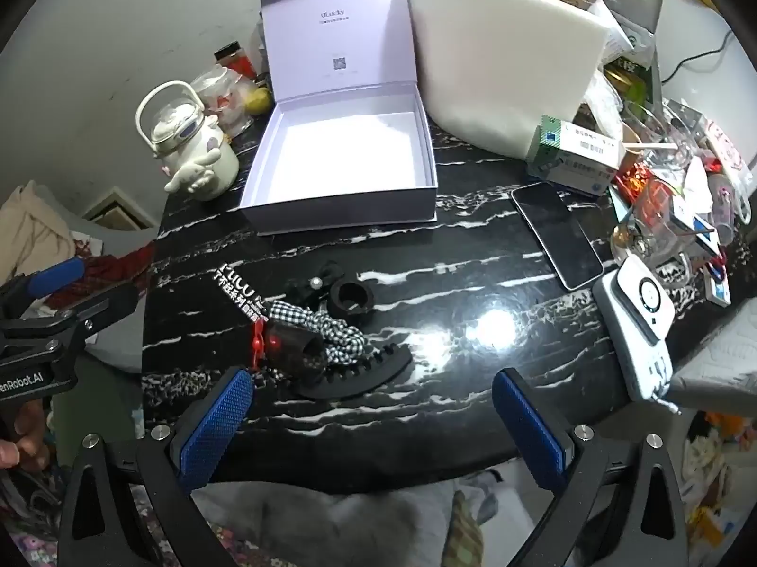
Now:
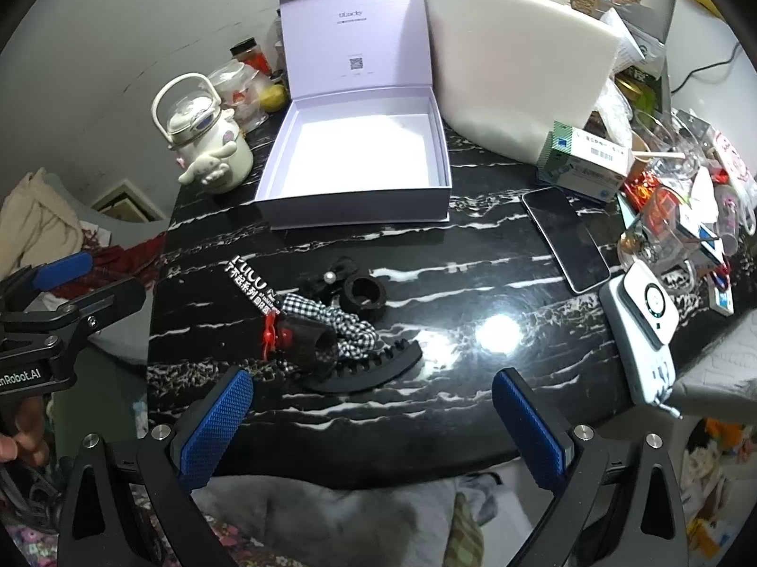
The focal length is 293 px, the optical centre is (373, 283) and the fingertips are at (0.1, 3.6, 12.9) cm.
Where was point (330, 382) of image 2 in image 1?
[320, 388]
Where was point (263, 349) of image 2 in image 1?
[253, 356]
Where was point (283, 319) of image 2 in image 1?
[271, 326]
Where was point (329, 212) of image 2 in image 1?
[315, 216]
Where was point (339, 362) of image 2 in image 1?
[329, 368]
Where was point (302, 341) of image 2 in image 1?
[291, 348]
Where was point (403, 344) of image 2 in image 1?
[392, 348]
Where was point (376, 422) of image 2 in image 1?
[369, 427]
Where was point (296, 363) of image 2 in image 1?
[285, 370]
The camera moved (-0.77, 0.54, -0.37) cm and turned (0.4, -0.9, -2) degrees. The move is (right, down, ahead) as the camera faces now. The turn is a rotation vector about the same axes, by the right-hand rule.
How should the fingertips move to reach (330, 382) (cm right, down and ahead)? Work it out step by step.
Match in image 1: (320, 388)
Lens distortion: small
Corrected for the turn = (320, 388) rotated by (-0.4, 0.9, 2) degrees = (321, 388)
Shift in x = 321 - 330 = -9 px, too small to triangulate
Depth ≈ 26.3 cm
Right of the camera ≈ -4.1 cm
Down from the camera ≈ 9.4 cm
Offset = (right, down, depth) - fingertips = (-4.1, 9.4, 26.3) - (0.1, 3.6, 12.9) = (-4.2, 5.8, 13.4) cm
Is that point where the fingertips would close? no
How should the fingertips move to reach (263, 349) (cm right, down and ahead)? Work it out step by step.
Match in image 1: (253, 356)
Lens distortion: small
Corrected for the turn = (253, 356) rotated by (-0.4, 0.9, 2) degrees = (256, 354)
Shift in x = 256 - 263 = -7 px, too small to triangulate
Depth ≈ 27.2 cm
Right of the camera ≈ -10.9 cm
Down from the camera ≈ 6.5 cm
Offset = (right, down, depth) - fingertips = (-10.9, 6.5, 27.2) - (0.1, 3.6, 12.9) = (-11.0, 2.9, 14.3) cm
Is that point where the fingertips would close? no
